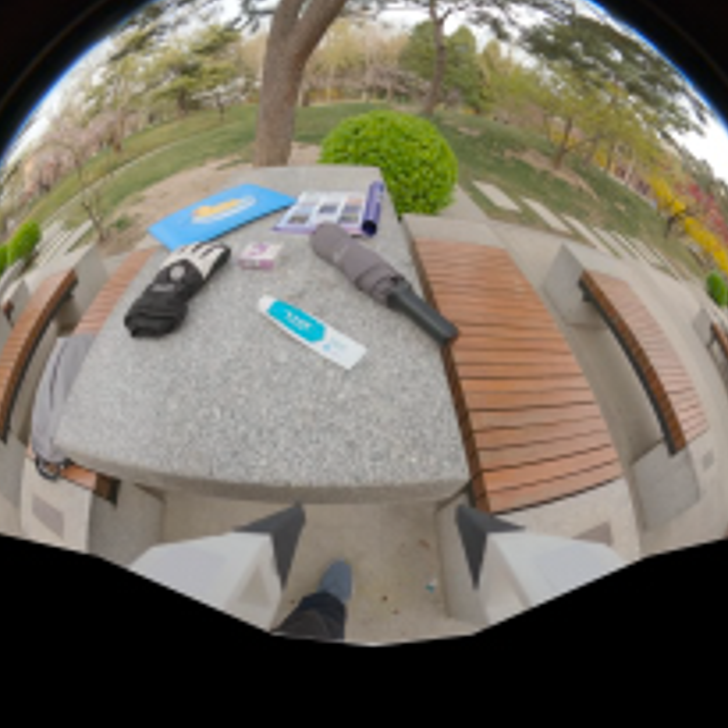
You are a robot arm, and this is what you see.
> Please compute the straight-line distance between the toothpaste located at 314,332 and the spot at pixel 324,516. Use m. Answer in JSON.
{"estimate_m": 0.813}
> Tell me which of the spot at pixel 225,271 and the spot at pixel 264,445 sits nearer to the lens. Answer in JSON.
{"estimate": "spot at pixel 264,445"}
> The spot at pixel 285,466 to the spot at pixel 257,275, how far? Use m. Answer in JSON.
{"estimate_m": 0.352}
> What depth would a depth sensor at the camera report for the toothpaste located at 314,332? Use m. Answer in JSON.
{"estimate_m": 0.411}
> how about the spot at pixel 285,466, is it farther than 0.55 m from the camera
Answer in JSON.
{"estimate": false}
> Where along the depth axis is the spot at pixel 324,516, counting from the camera? Use m. Answer in JSON.
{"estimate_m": 0.983}
> Work out whether the spot at pixel 424,609 or the spot at pixel 435,150 is the more distant one. Answer in JSON.
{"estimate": "spot at pixel 435,150"}
> What's the range from the camera to the spot at pixel 257,275? Use m. Answer in JSON.
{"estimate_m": 0.510}
